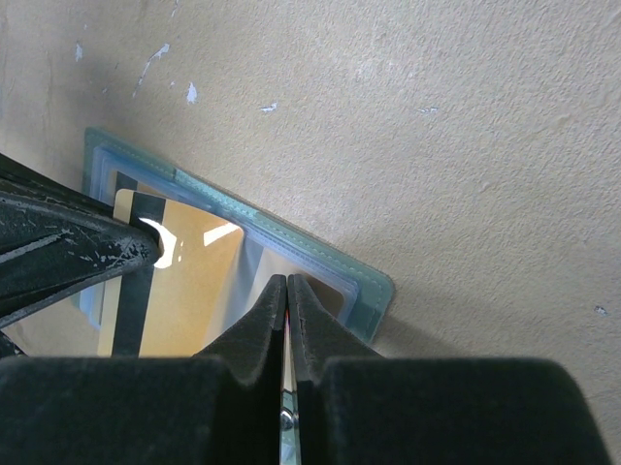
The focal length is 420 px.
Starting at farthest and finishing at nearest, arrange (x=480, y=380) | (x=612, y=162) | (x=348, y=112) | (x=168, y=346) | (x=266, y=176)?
(x=168, y=346) → (x=266, y=176) → (x=348, y=112) → (x=612, y=162) → (x=480, y=380)

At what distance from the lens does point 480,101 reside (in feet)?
0.382

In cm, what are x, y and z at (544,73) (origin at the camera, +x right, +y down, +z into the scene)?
(5.9, -4.0, 10.8)

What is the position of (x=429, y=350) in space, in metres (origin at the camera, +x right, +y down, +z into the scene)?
(0.039, 0.039, 0.142)

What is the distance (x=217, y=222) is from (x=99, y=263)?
4.9 centimetres

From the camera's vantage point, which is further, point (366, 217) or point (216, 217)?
point (216, 217)

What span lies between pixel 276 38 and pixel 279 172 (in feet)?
0.147

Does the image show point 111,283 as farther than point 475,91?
Yes

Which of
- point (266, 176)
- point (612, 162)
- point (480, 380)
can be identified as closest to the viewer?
point (480, 380)

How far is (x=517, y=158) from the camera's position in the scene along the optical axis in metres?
0.116

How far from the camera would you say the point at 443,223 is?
0.129 metres

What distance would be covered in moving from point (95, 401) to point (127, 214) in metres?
0.151

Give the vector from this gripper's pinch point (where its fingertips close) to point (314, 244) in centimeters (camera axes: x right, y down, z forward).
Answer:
(1.0, -1.3, 0.2)

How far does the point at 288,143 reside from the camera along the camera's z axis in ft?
0.485

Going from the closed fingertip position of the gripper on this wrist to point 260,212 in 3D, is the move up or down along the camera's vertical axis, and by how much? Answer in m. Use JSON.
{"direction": "up", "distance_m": 0.025}

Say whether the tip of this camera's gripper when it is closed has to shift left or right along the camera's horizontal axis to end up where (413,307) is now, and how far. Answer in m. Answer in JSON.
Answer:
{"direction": "right", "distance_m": 0.042}

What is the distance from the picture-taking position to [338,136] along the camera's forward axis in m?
0.138

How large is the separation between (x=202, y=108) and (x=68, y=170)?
0.328 feet

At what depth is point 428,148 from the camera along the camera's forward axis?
126 mm

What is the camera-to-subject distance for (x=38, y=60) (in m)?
0.203

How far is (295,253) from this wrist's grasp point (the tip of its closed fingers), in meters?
0.012

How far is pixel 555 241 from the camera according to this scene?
11.6cm

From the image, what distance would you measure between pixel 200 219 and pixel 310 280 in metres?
0.051

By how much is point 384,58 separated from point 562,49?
0.148ft

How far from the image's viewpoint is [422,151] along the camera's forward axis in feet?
0.417

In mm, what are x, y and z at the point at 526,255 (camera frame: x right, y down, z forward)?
(60, 6, 120)

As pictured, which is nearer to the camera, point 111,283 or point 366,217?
point 366,217
